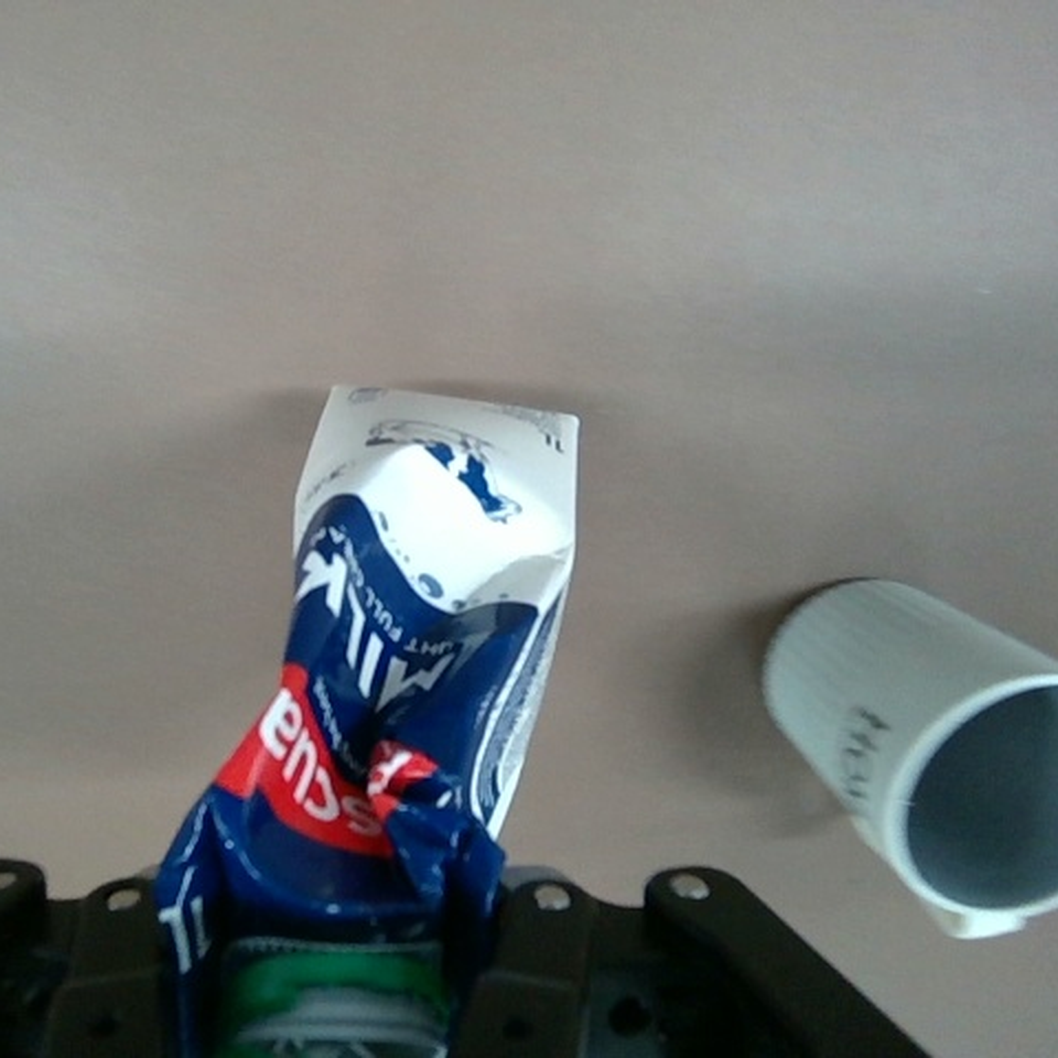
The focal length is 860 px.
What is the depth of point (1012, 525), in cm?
32.8
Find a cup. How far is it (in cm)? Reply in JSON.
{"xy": [1003, 832], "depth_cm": 29.0}
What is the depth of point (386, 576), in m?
0.156
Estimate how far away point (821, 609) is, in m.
0.323
